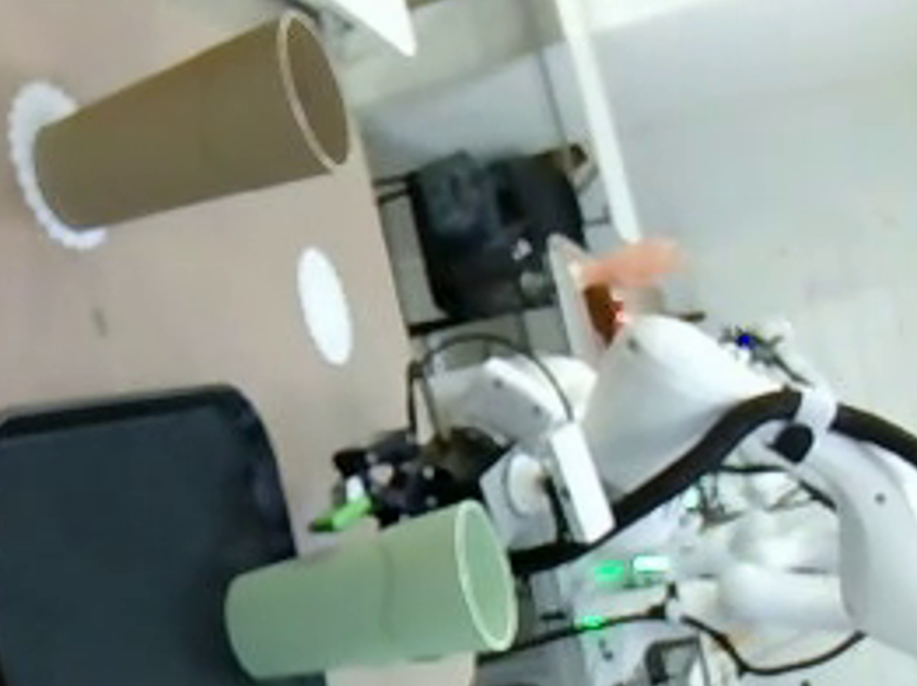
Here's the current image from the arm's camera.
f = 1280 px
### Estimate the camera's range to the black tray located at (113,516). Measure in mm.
674

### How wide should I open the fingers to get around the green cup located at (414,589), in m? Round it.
0.08

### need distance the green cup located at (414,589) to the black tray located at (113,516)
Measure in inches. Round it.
7

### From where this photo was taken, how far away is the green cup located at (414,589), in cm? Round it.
72

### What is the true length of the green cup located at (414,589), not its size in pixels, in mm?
176

